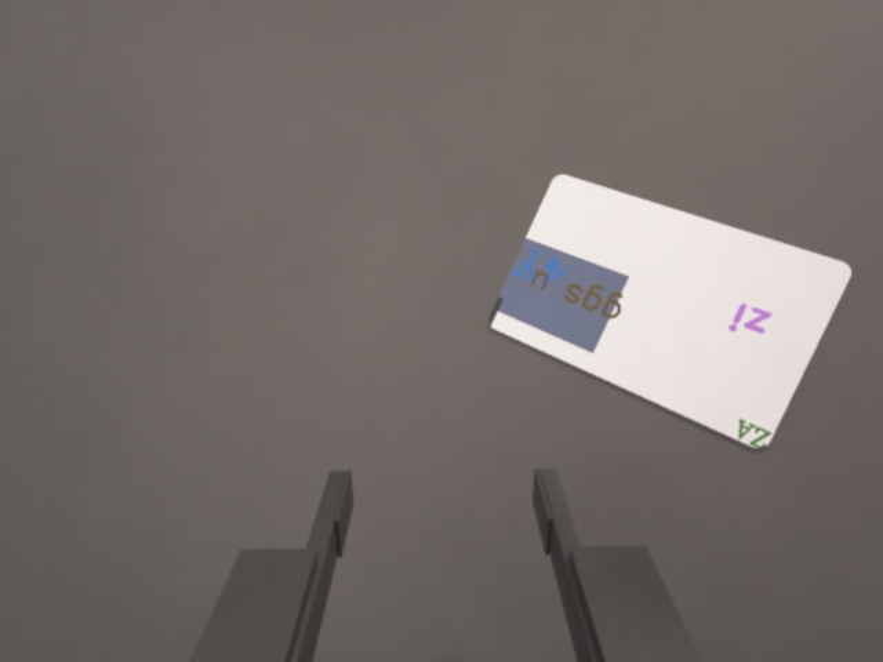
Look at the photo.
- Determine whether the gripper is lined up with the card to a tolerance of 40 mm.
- No.
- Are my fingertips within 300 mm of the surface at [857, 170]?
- Yes.
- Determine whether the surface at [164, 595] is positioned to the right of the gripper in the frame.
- No.
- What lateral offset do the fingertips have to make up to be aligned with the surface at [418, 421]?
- 8 mm to the left.
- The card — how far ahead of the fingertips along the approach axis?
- 38 mm.
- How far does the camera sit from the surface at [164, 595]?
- 221 mm.
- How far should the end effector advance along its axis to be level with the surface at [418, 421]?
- 50 mm.
